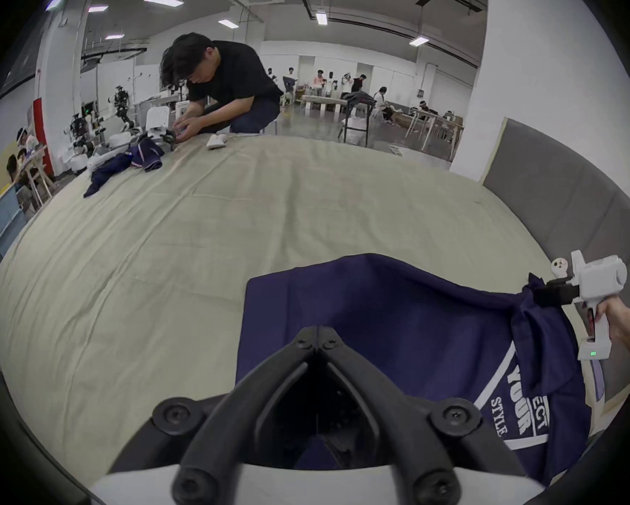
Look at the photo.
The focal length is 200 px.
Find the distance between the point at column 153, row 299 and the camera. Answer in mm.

About 201 millimeters

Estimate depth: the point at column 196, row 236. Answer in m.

About 0.285 meters

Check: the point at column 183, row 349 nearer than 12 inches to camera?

Yes

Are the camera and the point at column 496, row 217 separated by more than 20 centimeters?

Yes

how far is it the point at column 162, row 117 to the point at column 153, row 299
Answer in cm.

About 76.1 centimeters

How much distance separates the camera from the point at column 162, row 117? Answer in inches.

About 20.7 inches

